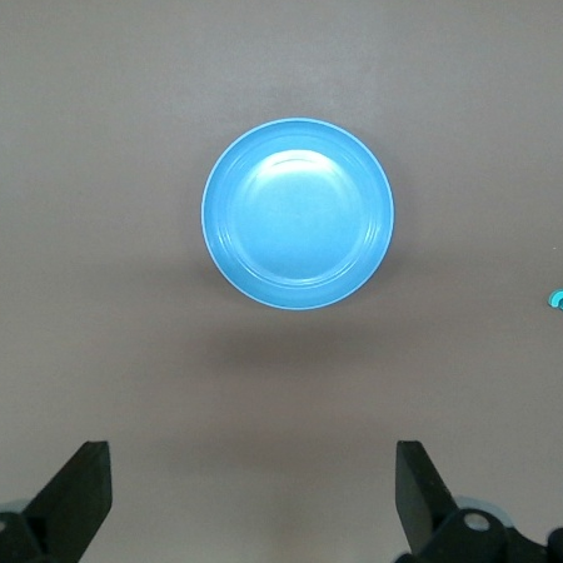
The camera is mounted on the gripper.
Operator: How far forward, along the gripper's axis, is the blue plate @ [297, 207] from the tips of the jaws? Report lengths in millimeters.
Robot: 363 mm
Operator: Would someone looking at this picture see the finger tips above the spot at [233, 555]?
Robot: Yes
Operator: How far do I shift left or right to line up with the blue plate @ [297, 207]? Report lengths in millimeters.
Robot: 22 mm to the right
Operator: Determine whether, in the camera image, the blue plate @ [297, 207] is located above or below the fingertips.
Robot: Above
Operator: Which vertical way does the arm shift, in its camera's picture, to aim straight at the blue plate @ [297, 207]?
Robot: Up
